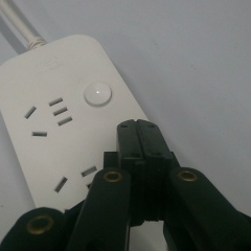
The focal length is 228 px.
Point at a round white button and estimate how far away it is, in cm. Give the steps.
Pixel: (97, 94)
Edges: (84, 94), (111, 94)
Size in pixels = 111 − 84 = 27 px
Real size ≈ 1.5 cm
Distance from the camera = focal length × real size / size in pixels = 228 × 1.5 / 27 = 12.7 cm
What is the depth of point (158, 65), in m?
0.169
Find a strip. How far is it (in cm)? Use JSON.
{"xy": [56, 130], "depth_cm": 11.6}
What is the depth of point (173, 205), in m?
0.062
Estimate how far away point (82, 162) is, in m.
0.109
